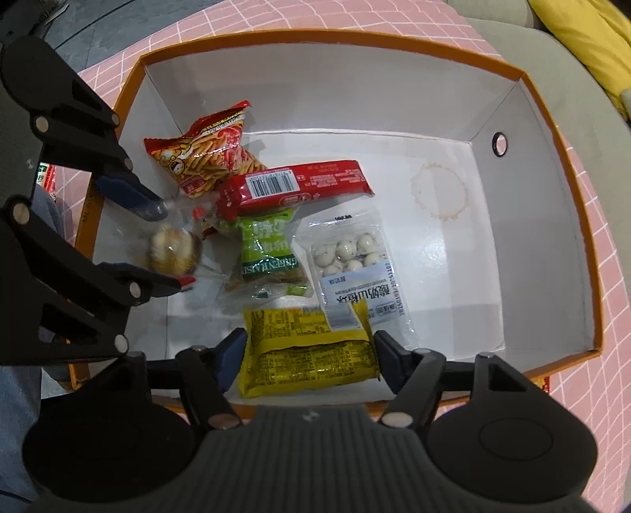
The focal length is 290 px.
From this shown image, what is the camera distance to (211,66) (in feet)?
0.534

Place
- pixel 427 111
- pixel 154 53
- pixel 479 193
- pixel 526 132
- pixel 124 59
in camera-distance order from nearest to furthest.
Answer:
pixel 154 53, pixel 526 132, pixel 427 111, pixel 479 193, pixel 124 59

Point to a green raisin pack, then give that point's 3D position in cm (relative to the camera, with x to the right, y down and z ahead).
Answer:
[268, 252], at (-2.8, -0.9, 18.7)

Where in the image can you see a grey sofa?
[552, 63]

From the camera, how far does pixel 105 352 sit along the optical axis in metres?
0.079

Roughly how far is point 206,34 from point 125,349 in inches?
15.95

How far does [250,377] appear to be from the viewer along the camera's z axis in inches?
5.18

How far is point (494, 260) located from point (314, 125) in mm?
202

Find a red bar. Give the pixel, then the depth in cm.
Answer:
(299, 189), 19.9 cm

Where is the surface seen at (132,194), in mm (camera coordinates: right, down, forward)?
(-93, -38, 130)

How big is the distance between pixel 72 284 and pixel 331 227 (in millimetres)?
186

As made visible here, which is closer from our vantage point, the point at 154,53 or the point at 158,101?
the point at 154,53

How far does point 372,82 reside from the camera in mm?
189

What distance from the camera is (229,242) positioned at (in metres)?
0.221

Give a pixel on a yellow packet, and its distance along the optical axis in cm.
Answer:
(311, 355), 13.3 cm

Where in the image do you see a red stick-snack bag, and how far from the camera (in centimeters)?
(208,157), 18.1 centimeters

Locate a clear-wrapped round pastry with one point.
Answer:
(173, 252)

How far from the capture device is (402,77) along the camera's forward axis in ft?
0.595

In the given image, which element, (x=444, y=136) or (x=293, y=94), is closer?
(x=293, y=94)

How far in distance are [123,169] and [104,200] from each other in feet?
0.088

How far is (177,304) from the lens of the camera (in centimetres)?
21.5

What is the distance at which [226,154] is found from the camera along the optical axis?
0.184 m

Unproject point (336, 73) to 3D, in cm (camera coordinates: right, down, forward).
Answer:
(1.8, -14.1, 18.1)
